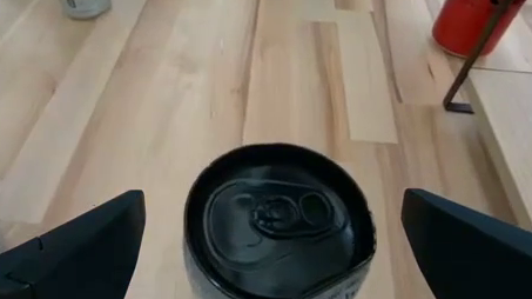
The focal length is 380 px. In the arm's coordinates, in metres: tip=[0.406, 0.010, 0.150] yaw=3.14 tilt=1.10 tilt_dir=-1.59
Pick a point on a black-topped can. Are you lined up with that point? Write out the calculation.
Black-topped can: pixel (278, 232)
Going straight down, the gripper lands at: (279, 210)
Offset right in the image ≈ 0.000 m
Offset up in the image ≈ -0.008 m
Image right, in the arm's axes = (cos(yaw), sin(yaw)) = (cos(3.14), sin(3.14)) = (-1.000, 0.002)
Image up, in the arm's axes = (-sin(yaw), cos(yaw)) = (-0.002, -1.000)
Move = offset right · image right + offset up · image up = 0.000 · (-1.000, 0.002) + (-0.008) · (-0.002, -1.000) = (0.000, 0.008) m
New position = tip + move = (0.406, 0.010) + (0.000, 0.008) = (0.406, 0.018) m
Length of the move = √(0.000² + 0.008²) = 0.008 m
Lined up (within 0.02 m)? 0.008 < 0.02, so yes
